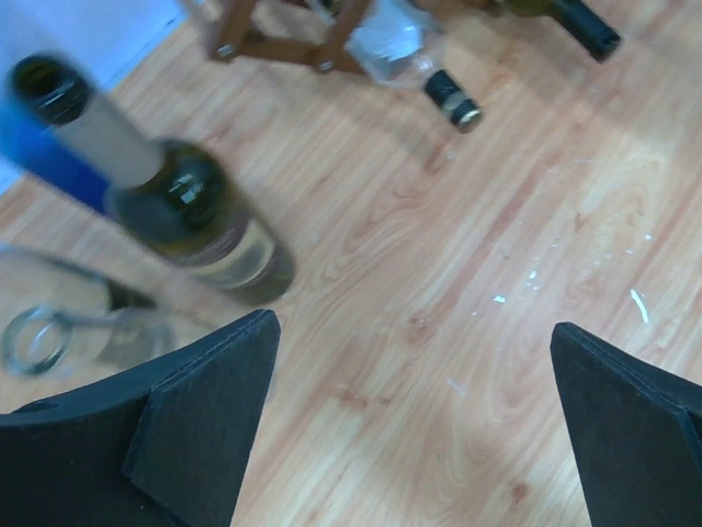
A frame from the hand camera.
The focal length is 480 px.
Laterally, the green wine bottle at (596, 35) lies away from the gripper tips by 0.16 meters right.
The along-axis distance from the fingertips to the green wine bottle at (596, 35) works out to 0.37 meters.
